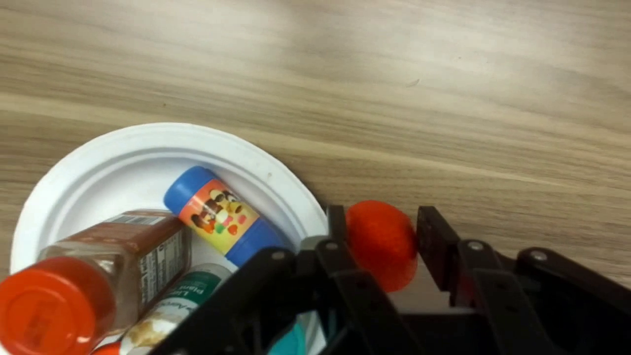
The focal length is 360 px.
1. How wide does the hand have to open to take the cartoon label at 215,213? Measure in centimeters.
3.6 cm
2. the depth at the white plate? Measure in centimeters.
23.4 cm
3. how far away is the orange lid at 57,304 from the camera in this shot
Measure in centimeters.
14.2 cm
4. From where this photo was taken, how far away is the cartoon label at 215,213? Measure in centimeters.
21.0 cm
